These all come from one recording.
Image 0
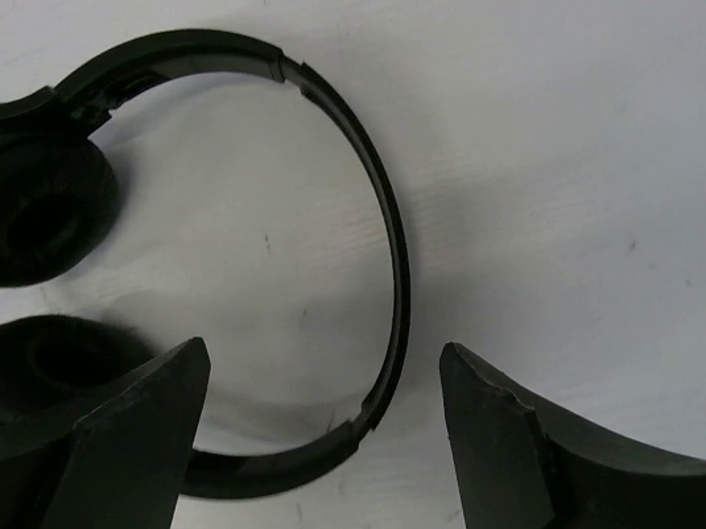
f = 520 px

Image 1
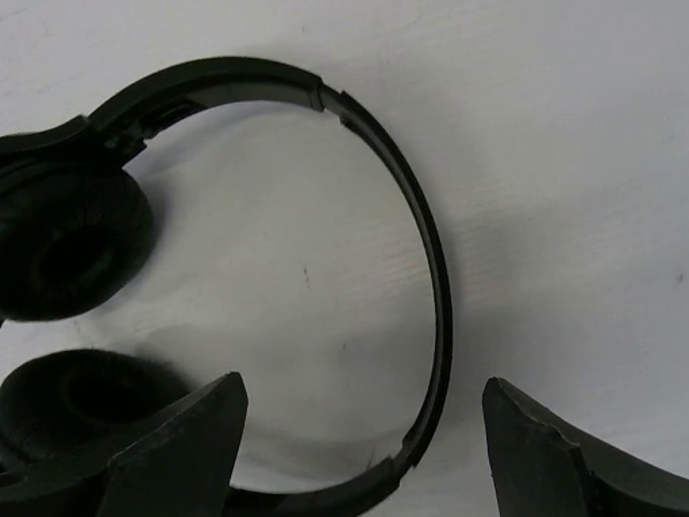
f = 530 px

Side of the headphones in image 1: left.
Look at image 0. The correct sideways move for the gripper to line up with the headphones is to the left.
